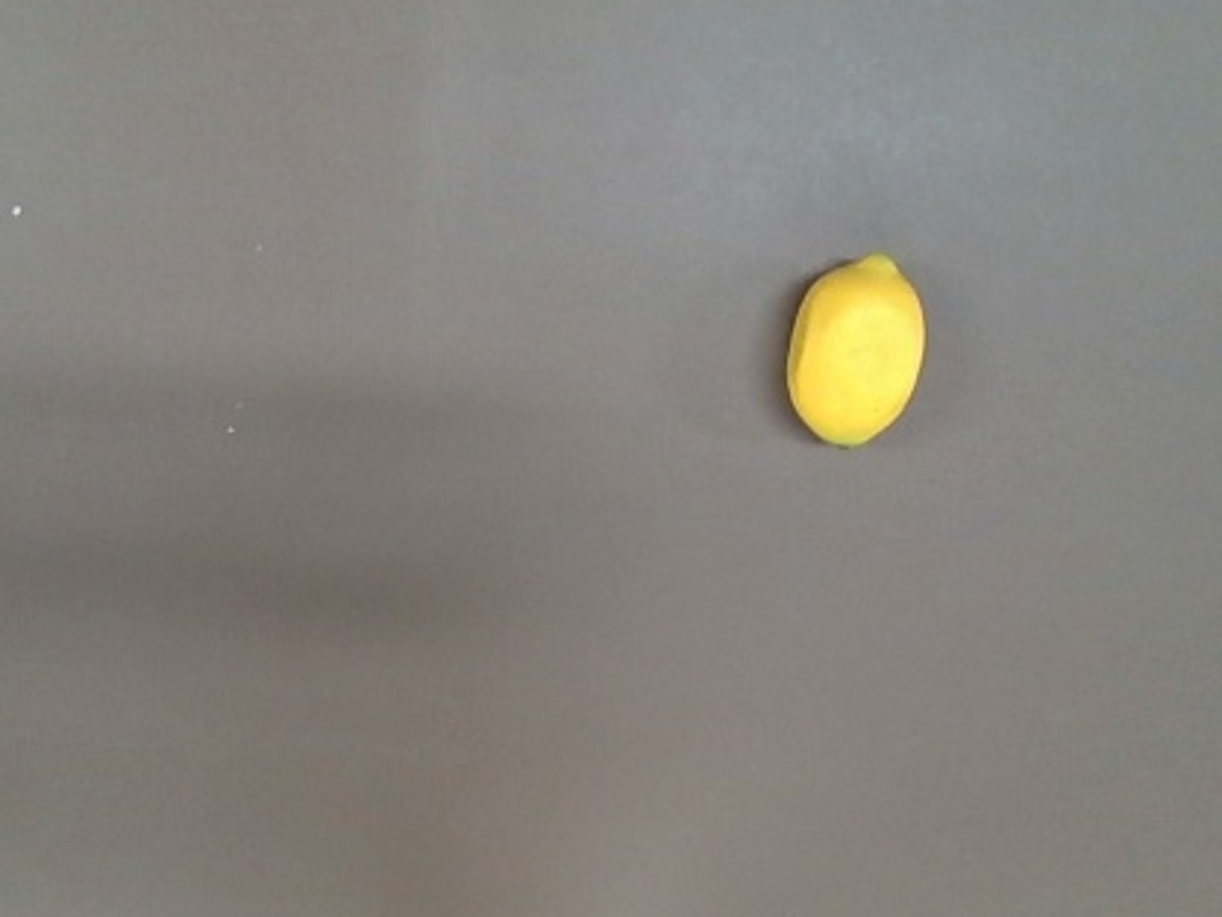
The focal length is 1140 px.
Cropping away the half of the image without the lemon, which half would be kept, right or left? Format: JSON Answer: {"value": "right"}
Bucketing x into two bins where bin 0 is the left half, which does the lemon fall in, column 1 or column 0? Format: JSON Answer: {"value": "column 1"}
